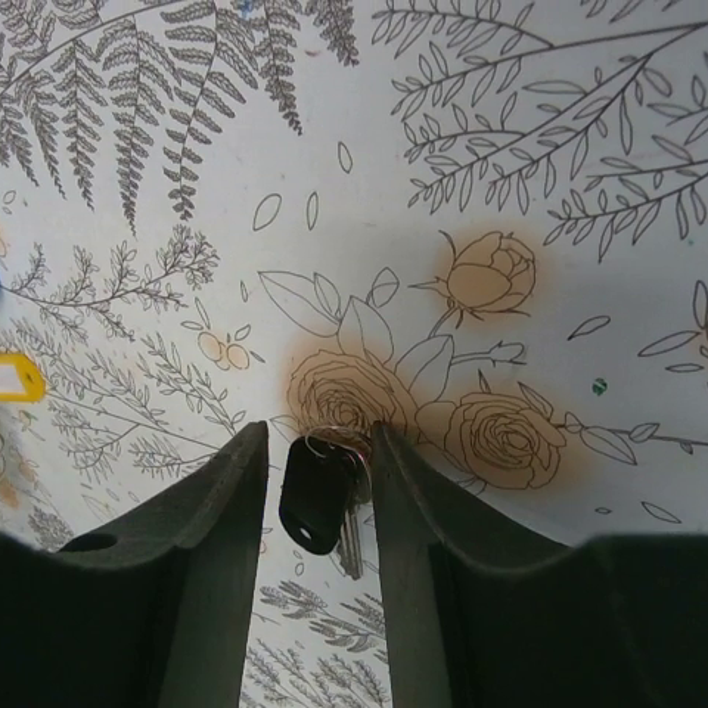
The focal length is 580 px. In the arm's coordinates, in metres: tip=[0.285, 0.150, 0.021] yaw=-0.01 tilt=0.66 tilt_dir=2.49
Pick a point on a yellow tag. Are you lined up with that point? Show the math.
Yellow tag: pixel (3, 376)
Where the gripper would land if it went straight down: (339, 415)
Error right in the picture ≈ -0.165 m
Error up in the picture ≈ -0.037 m (as if seen from straight overhead; perspective puts the point's pixel above the landing spot)
Picture right, in the arm's axes = (cos(yaw), sin(yaw)) = (cos(-0.01), sin(-0.01)) = (1.000, -0.010)
Picture up, in the arm's axes = (-sin(yaw), cos(yaw)) = (0.010, 1.000)
Move = error right · picture right + error up · picture up = -0.165 · (1.000, -0.010) + (-0.037) · (0.010, 1.000) = (-0.165, -0.035) m
New position = tip + move = (0.285, 0.150) + (-0.165, -0.035) = (0.120, 0.115) m
Length of the move = √((-0.165)² + (-0.035)²) = 0.169 m
Lined up (within 0.02 m)? 0.169 ≥ 0.02, so no
